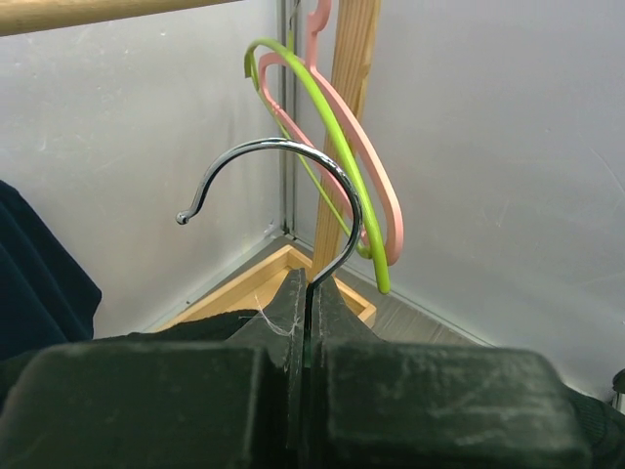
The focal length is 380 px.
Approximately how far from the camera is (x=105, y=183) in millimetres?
529

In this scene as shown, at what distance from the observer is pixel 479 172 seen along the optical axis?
601 mm

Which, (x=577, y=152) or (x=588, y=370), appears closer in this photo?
(x=577, y=152)

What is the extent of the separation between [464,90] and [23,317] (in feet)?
1.964

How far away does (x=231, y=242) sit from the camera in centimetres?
82.4

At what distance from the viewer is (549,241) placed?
588 mm

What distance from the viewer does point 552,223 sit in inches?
22.51

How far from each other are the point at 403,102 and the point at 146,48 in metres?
0.386

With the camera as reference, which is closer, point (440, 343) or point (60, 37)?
point (60, 37)

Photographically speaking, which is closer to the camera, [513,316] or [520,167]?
[520,167]

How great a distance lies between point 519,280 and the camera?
65.4 cm

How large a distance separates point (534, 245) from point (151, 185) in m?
0.612

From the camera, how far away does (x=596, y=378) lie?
0.654 meters

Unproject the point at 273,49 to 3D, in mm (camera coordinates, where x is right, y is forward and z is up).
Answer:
(-39, 386, 190)

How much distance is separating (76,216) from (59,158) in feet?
0.277

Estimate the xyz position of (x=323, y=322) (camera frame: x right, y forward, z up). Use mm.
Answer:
(3, 92, -21)

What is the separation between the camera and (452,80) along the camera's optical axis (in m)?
0.555

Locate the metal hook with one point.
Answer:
(307, 150)
